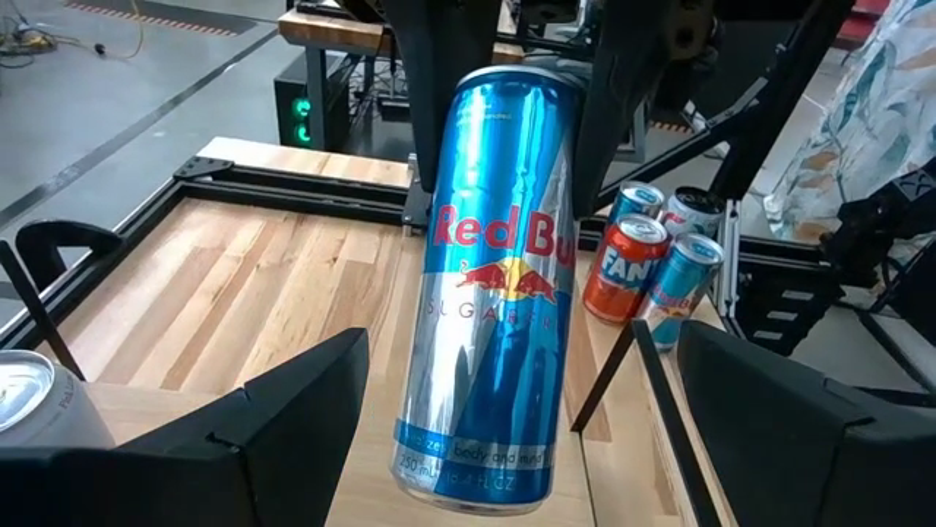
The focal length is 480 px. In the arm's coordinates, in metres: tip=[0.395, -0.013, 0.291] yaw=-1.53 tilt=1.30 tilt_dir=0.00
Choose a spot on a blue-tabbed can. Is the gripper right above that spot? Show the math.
Blue-tabbed can: pixel (688, 273)
Spot straight below the gripper: (489, 449)
Gap right in the picture ≈ 0.230 m
Gap up in the picture ≈ 0.304 m
Picture right, in the arm's axes = (cos(yaw), sin(yaw)) = (cos(-1.53), sin(-1.53)) = (0.041, -0.999)
Picture up, in the arm's axes = (-sin(yaw), cos(yaw)) = (0.999, 0.041)
Move = gap right × picture right + gap up × picture up = 0.230 × (0.041, -0.999) + 0.304 × (0.999, 0.041) = (0.313, -0.217) m
New position = tip + move = (0.395, -0.013) + (0.313, -0.217) = (0.708, -0.230) m
Distance to move = √(0.313² + (-0.217)²) = 0.381 m
Lined up (within 0.02 m)? 0.381 ≥ 0.02, so no
